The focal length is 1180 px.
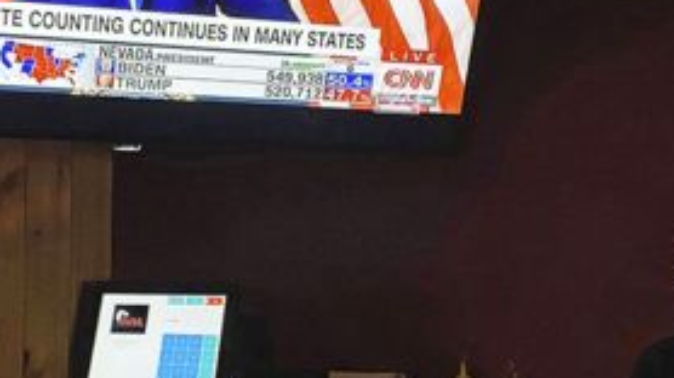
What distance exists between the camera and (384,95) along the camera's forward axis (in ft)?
9.72

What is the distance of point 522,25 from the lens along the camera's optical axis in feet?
10.9

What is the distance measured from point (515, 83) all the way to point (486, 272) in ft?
1.76

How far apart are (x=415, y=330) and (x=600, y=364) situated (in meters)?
0.51

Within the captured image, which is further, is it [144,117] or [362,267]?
[362,267]

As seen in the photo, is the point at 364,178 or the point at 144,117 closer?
the point at 144,117

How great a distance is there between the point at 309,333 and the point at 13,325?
2.72 feet

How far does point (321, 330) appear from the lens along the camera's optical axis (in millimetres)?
3404

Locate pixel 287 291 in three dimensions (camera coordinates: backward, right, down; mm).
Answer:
(-3431, -145, 298)

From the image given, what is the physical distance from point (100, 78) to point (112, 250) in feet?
2.82

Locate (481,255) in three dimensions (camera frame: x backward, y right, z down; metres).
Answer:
(-3.30, 0.40, 0.18)

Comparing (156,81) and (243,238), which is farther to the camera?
(243,238)

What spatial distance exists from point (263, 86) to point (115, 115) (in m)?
0.37

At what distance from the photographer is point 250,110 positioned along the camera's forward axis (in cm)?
287

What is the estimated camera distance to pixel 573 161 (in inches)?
128

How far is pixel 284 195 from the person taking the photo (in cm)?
344

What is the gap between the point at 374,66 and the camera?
9.68 ft

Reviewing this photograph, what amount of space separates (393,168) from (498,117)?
328 millimetres

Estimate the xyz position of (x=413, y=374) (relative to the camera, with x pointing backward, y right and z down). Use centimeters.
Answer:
(-332, 21, 52)

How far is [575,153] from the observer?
325 cm

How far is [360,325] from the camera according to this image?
11.1 ft
